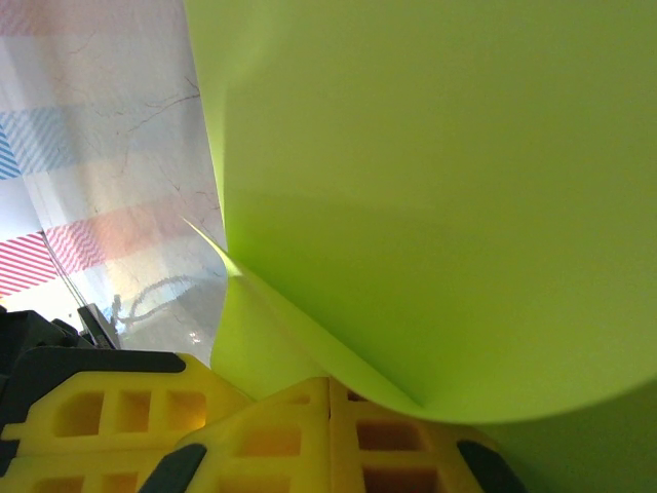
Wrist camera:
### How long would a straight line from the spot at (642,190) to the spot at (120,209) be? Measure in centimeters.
19.9

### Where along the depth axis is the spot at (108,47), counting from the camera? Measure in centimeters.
13.1

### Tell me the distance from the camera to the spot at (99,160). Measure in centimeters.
18.9

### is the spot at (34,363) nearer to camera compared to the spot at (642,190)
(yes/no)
no

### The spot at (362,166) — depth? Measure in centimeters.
6.4

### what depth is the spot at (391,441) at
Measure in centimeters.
7.2

